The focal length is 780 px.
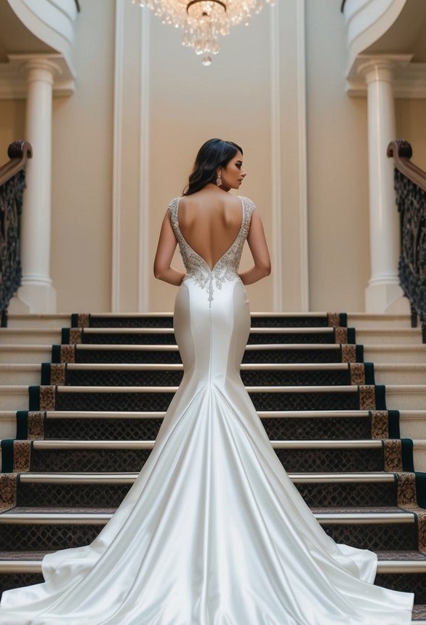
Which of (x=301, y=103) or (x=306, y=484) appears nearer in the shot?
(x=306, y=484)

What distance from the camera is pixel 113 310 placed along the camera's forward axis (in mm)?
7788

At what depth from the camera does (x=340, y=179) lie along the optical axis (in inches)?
315

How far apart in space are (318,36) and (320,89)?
57 centimetres

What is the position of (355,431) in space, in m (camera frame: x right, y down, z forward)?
(0.83, 0.69, 4.56)

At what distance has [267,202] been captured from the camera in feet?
25.9

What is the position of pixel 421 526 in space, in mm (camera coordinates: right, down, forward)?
(978, 1002, 3689)

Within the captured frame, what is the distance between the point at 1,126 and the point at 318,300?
375 centimetres

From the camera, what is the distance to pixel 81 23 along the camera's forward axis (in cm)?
805

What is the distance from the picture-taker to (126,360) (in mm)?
5495

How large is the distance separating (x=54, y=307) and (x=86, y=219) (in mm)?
1172

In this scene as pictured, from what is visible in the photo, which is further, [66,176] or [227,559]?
[66,176]

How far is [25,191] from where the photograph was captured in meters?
6.99

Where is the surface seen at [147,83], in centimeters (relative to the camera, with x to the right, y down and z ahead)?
(-67, -236, 795)

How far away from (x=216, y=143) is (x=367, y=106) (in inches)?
197

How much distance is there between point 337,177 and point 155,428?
4.33m

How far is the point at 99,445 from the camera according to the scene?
429cm

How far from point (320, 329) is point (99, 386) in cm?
176

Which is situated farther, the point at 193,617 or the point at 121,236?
the point at 121,236

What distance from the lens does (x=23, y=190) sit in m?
6.81

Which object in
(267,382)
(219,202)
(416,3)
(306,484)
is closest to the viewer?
(219,202)

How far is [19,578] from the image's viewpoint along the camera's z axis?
10.9ft

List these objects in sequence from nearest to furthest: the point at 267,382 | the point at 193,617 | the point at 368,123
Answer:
the point at 193,617 → the point at 267,382 → the point at 368,123
